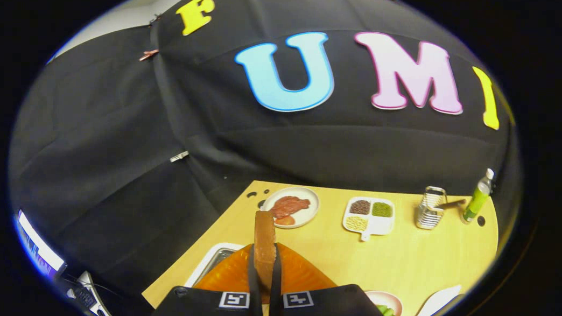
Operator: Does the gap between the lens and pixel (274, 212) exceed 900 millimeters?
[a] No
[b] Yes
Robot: a
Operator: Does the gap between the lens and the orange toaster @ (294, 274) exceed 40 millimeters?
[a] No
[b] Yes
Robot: b
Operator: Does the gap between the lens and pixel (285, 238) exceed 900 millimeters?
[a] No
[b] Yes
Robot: a
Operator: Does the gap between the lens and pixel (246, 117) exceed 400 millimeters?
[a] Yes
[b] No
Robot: a
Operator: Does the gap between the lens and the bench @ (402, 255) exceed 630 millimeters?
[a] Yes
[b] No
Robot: b
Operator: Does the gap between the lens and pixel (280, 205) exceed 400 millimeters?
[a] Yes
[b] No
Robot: a
